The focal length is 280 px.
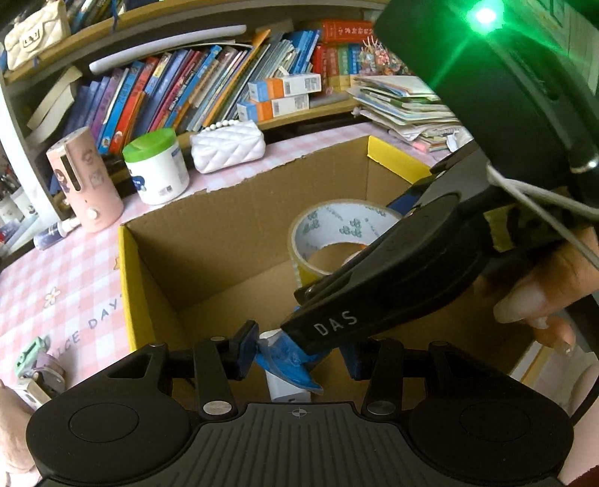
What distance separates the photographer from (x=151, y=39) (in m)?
0.345

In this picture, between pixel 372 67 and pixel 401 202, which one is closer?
pixel 401 202

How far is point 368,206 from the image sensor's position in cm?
20.3

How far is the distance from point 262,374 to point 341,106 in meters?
0.574

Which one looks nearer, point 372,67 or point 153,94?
point 153,94

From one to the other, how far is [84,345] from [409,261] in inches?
12.93

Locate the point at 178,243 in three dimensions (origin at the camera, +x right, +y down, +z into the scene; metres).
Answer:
(-0.100, -0.013, 0.213)

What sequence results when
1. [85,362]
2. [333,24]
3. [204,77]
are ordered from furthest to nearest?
[333,24]
[204,77]
[85,362]

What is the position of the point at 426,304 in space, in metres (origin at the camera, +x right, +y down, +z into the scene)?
(0.042, 0.015, 0.085)

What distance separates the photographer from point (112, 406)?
5.1cm

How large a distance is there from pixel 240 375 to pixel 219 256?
162mm

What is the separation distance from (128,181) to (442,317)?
0.540m

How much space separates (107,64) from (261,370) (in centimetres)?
52.5

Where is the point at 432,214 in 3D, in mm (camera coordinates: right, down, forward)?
(48, -16, 92)

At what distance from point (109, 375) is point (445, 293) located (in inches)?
4.32

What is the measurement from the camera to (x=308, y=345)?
118 millimetres

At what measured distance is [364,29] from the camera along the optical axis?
0.513 metres

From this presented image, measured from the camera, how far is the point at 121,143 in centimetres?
42.8

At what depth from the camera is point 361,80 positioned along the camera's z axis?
1.639 ft

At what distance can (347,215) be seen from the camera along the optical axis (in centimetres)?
21.4

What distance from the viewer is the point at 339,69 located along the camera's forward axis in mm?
602

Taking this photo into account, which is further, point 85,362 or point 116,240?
point 116,240

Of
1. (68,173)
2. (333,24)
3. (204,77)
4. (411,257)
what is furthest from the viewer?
(333,24)
